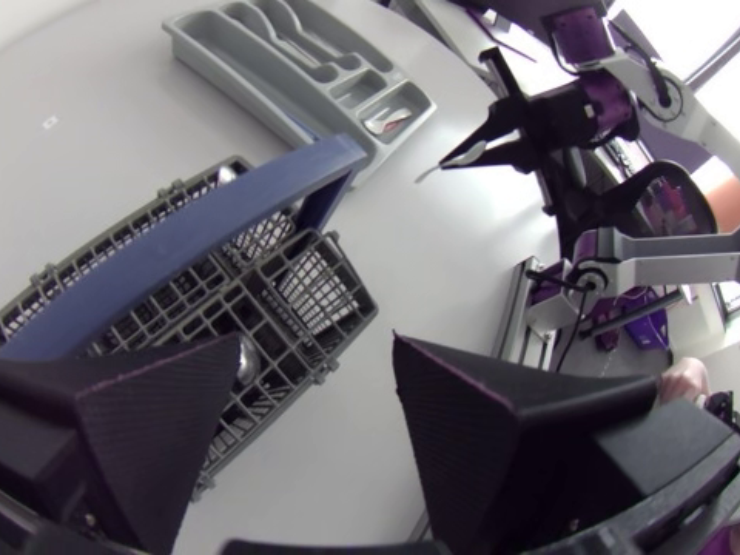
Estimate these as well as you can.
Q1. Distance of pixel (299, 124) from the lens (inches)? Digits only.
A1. 16.2

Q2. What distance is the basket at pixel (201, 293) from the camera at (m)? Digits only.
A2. 0.183

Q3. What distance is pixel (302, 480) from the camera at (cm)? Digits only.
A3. 27.5

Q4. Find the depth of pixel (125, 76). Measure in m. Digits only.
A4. 0.320

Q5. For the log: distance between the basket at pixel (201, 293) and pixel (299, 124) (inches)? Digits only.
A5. 12.1

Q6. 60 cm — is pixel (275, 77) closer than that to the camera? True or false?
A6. true

